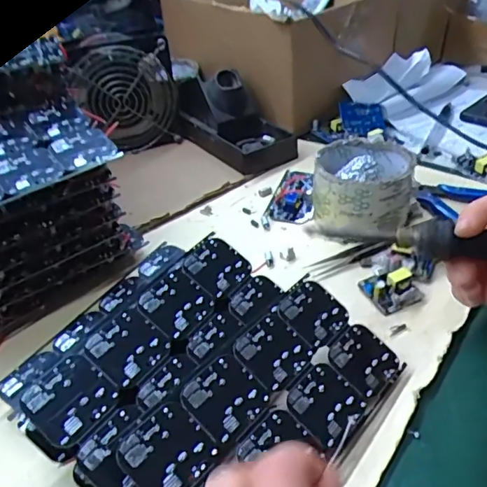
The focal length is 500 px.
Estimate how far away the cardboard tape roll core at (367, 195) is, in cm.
42.3
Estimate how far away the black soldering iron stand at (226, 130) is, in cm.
55.1
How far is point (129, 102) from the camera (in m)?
0.535
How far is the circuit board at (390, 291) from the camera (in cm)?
35.5
